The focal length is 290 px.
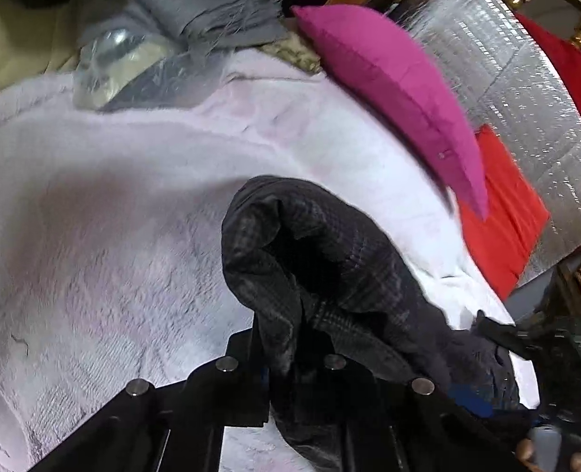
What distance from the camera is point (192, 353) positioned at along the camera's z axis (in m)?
0.143

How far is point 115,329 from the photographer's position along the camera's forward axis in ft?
0.416

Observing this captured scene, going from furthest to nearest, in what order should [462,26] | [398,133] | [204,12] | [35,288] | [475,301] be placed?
1. [462,26]
2. [475,301]
3. [398,133]
4. [204,12]
5. [35,288]

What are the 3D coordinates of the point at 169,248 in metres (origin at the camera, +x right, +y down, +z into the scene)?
(-0.079, 0.008, 0.175)

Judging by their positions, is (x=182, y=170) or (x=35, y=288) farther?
(x=182, y=170)

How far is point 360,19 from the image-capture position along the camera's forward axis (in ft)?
1.004

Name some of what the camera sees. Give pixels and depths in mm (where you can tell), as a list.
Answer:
- jacket [323, 267]
- red cushion [505, 220]: 650 mm
- silver foil panel [524, 84]
- pale pink bedspread [65, 215]: 142 mm
- magenta pillow [397, 84]: 324 mm

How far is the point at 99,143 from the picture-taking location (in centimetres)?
18.8

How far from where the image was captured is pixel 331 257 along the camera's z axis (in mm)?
110

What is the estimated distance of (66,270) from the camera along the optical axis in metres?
0.126

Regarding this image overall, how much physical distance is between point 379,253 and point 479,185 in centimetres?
36.3

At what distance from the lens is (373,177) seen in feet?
1.251

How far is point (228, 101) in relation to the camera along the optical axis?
1.139 feet

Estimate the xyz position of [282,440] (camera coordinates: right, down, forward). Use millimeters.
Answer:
(-3, 120, 138)

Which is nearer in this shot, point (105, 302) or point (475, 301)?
point (105, 302)

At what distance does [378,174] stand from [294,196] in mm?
314

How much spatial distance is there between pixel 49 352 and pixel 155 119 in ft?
0.760

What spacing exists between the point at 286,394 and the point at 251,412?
0.076ft
